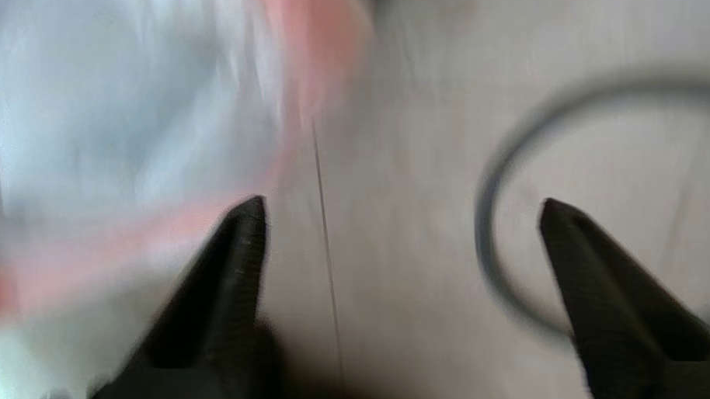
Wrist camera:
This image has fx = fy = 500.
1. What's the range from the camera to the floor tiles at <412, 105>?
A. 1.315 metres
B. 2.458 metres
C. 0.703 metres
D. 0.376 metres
D. 0.376 metres
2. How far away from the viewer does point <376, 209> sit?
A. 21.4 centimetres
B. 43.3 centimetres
B. 43.3 centimetres
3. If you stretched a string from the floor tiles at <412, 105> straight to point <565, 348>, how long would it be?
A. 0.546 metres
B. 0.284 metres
B. 0.284 metres
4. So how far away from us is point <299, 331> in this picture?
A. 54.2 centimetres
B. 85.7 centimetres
A. 54.2 centimetres
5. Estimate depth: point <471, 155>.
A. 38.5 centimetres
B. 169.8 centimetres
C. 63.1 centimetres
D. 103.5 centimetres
A. 38.5 centimetres
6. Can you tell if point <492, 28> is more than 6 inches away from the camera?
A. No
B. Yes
B. Yes
